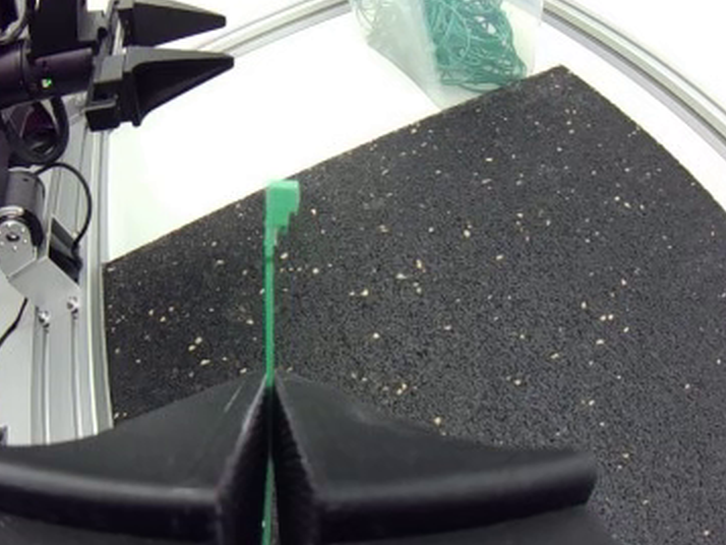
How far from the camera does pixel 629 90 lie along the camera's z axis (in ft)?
1.527

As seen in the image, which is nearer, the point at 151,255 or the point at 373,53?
the point at 151,255

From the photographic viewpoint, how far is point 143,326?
39.2 centimetres

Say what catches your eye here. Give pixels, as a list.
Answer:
- tie (281, 206)

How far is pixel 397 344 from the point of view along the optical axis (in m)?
0.342

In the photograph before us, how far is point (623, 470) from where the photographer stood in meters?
0.257

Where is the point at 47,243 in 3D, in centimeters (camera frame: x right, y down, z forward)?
(-29.6, -2.7, 36.5)

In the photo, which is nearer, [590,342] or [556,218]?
[590,342]

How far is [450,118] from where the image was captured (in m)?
0.468

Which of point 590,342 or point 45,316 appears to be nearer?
point 590,342

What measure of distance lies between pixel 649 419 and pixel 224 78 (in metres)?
0.684

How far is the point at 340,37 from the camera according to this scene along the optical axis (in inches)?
25.23

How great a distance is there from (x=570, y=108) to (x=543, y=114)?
0.114 ft

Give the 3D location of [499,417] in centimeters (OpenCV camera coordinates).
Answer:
(9.6, 9.8, 29.7)

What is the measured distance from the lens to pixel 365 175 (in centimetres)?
44.4

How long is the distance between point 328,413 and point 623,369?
0.304m

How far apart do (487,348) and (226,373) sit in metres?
0.201

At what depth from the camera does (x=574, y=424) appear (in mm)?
283
